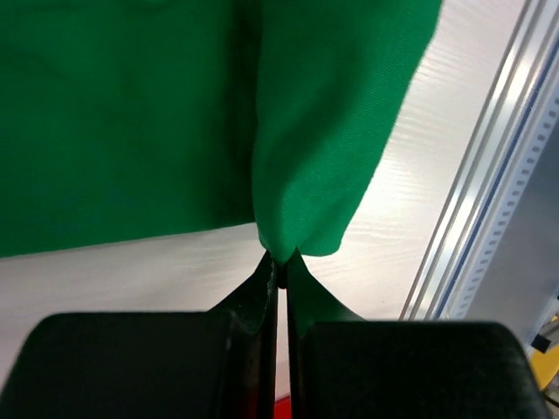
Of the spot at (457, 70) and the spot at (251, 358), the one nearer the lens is the spot at (251, 358).
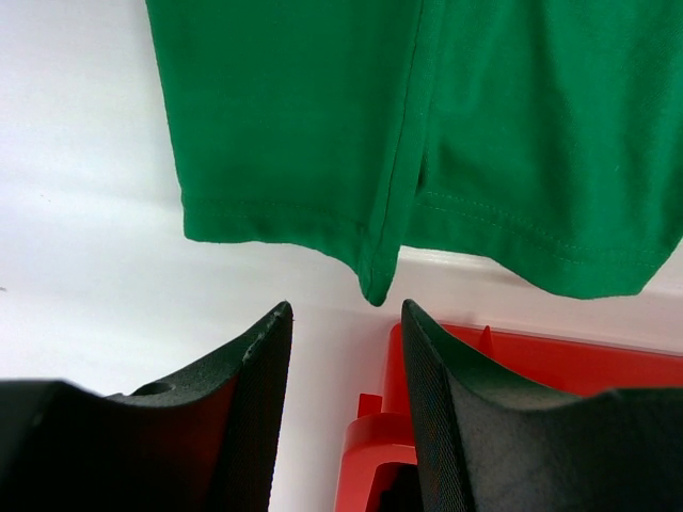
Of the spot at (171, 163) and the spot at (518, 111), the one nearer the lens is the spot at (518, 111).
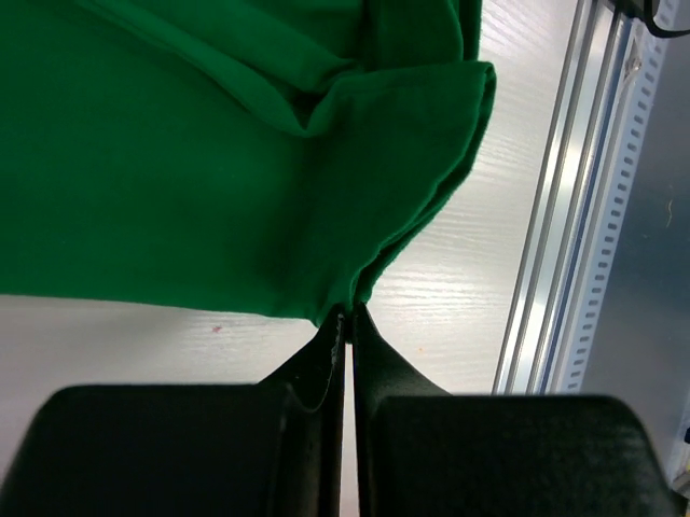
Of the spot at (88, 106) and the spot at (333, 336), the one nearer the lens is the spot at (333, 336).
